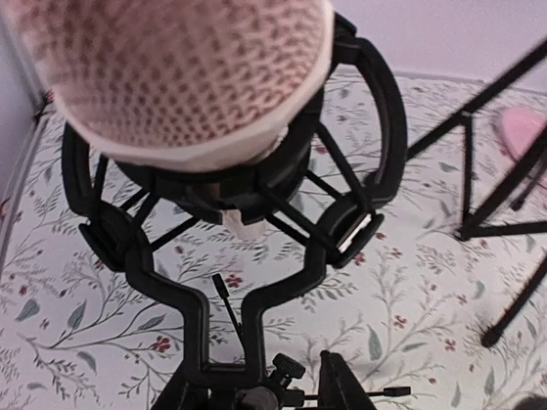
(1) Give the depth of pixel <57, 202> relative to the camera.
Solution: roughly 340 mm
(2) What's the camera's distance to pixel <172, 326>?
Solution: roughly 279 mm
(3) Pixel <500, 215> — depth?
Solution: roughly 382 mm
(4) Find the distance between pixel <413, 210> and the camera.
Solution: roughly 373 mm
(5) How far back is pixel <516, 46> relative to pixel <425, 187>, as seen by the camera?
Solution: roughly 127 mm
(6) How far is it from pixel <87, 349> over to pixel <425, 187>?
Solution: roughly 420 mm
